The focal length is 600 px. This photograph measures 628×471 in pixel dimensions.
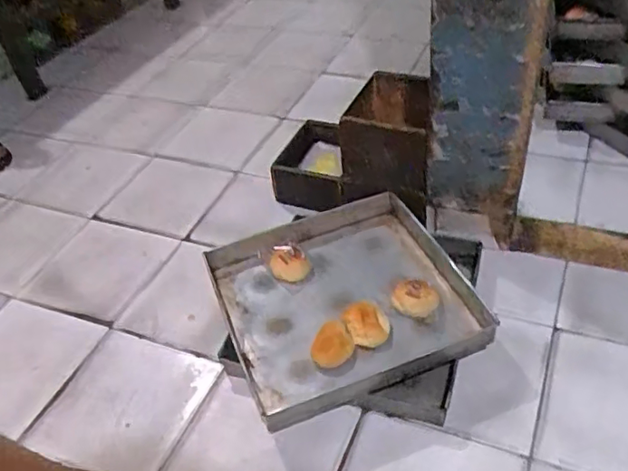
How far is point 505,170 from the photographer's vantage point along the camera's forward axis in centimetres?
127.0

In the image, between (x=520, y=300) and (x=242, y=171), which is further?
(x=242, y=171)

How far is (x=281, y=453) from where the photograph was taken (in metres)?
1.052

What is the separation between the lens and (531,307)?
121.5cm

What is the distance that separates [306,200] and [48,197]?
0.755m

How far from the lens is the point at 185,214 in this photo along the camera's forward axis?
1545 millimetres

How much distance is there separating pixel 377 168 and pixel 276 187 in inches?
11.93

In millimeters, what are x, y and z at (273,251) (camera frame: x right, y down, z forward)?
(-89, 35, 1314)

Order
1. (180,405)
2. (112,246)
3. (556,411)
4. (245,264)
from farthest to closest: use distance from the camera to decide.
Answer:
(112,246)
(245,264)
(180,405)
(556,411)

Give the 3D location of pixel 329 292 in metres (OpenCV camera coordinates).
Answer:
(0.032, 0.117, 1.226)

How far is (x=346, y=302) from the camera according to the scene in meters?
1.198

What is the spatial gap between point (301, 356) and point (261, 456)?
0.191m

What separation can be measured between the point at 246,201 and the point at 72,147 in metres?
0.695

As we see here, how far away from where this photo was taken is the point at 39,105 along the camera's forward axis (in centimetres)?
234.6

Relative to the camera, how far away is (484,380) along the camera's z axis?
1098mm

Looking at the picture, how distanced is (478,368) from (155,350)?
66.6cm

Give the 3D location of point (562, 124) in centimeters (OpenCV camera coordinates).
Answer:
(66.7, -29.8, 160.1)

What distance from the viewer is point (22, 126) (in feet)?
7.841

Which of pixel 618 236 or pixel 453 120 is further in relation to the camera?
pixel 618 236

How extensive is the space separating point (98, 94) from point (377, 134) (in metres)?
1.274

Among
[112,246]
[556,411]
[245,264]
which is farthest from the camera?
[112,246]

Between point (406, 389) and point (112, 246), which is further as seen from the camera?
point (112, 246)

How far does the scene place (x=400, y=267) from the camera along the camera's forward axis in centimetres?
124.5
